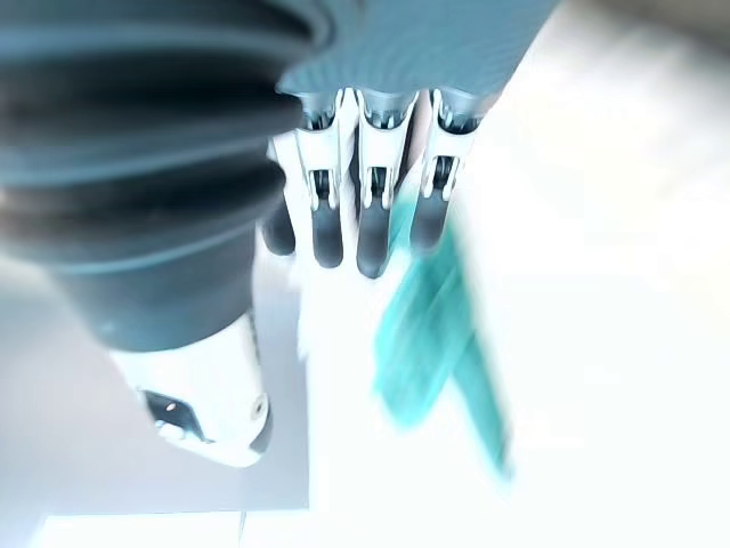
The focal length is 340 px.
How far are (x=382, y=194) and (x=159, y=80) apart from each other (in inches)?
4.02

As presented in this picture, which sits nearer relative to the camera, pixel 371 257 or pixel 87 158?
pixel 87 158

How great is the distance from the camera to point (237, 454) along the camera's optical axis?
116 millimetres

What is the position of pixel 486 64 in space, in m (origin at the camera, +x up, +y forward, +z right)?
(0.046, 0.072, 0.027)

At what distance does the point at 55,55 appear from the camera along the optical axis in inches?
1.56

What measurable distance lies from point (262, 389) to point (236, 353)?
3.4 centimetres

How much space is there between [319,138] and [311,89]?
0.047 m

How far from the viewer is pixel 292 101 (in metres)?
0.062

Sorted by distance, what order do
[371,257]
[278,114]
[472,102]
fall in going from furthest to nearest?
1. [371,257]
2. [472,102]
3. [278,114]

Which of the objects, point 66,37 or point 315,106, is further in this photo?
point 315,106

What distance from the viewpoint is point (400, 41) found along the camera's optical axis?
61 mm

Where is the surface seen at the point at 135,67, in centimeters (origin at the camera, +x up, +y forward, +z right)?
(2.8, 4.4, -2.8)

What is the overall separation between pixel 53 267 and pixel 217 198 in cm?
2.9

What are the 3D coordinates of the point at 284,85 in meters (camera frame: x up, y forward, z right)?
(0.042, 0.071, -0.015)

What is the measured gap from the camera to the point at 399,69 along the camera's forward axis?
6.8 centimetres

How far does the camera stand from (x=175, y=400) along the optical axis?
0.088 meters

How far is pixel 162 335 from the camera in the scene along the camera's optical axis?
7.4cm

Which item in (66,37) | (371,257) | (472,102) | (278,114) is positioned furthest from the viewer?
(371,257)

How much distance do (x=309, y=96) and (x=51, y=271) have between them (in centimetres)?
7.5

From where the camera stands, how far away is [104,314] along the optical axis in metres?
0.069

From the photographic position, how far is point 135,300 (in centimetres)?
6.8

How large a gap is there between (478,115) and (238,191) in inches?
3.08

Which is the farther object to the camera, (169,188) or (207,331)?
(207,331)
